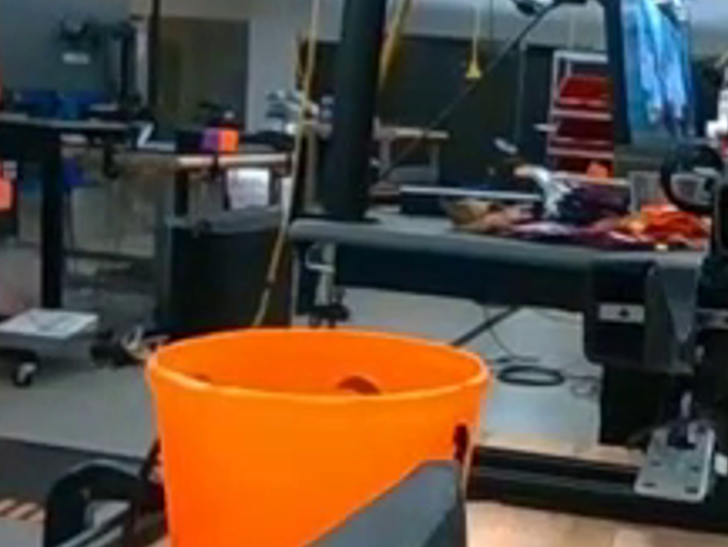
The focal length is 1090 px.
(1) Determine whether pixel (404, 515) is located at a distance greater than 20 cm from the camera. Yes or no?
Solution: No.
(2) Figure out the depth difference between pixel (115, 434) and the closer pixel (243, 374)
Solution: 318.6 cm.
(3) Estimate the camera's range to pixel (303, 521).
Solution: 54.2 cm.
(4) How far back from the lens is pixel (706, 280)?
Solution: 58.8 cm.
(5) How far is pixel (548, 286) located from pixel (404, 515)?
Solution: 103.6 cm.
